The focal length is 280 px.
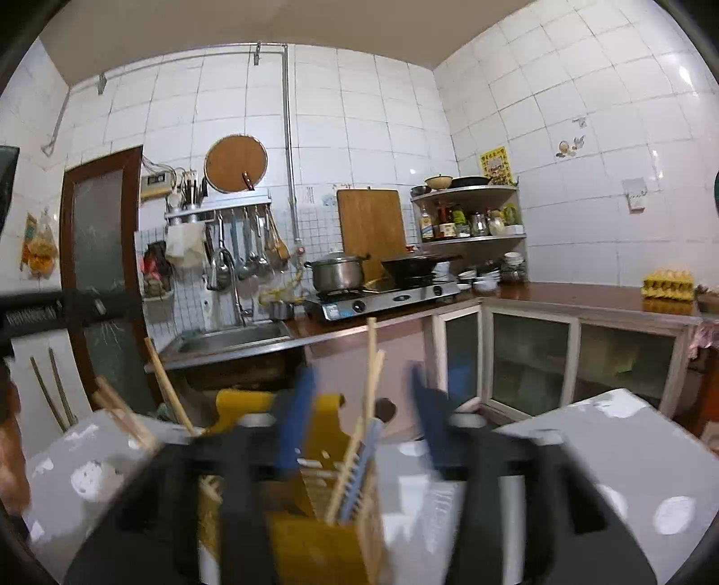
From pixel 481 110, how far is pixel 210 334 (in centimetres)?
233.1

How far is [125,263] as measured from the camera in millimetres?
1124

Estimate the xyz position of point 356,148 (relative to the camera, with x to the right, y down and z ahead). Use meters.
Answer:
(-0.026, -0.968, 1.646)

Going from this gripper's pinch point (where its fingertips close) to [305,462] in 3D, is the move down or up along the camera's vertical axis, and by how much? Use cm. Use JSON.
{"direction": "down", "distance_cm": 9.2}

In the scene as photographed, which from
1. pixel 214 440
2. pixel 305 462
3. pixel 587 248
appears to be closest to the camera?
pixel 214 440

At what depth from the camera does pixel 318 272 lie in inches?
49.81

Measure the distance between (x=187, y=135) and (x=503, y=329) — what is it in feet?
6.803

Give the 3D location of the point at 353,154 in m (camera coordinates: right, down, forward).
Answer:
(-0.046, -0.918, 1.639)

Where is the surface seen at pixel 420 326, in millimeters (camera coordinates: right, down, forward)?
(277, 146, 1259)

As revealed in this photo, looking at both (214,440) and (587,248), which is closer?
(214,440)

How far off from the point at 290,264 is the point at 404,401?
0.937 m

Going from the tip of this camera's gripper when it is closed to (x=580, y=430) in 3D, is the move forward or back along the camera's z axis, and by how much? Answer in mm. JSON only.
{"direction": "forward", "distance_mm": 121}

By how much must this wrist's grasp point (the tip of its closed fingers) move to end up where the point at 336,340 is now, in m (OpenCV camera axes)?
(-0.096, 0.139, 0.945)

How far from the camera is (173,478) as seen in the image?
0.180ft

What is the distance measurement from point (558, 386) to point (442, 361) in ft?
1.944

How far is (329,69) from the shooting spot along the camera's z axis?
1.517 meters

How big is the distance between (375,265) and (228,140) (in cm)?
117.5

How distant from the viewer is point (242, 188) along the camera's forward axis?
53.60 inches

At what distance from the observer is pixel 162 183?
1145 mm

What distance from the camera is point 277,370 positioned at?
1.039 m

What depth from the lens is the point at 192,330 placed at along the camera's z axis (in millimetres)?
1300

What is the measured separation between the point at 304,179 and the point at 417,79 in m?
1.480

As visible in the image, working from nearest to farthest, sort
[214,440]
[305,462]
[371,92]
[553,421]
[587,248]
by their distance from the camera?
[214,440], [305,462], [553,421], [587,248], [371,92]

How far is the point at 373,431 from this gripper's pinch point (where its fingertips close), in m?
0.063

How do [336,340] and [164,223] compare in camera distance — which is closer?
[336,340]

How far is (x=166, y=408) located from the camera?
3.555ft

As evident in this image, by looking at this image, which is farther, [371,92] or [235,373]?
[371,92]
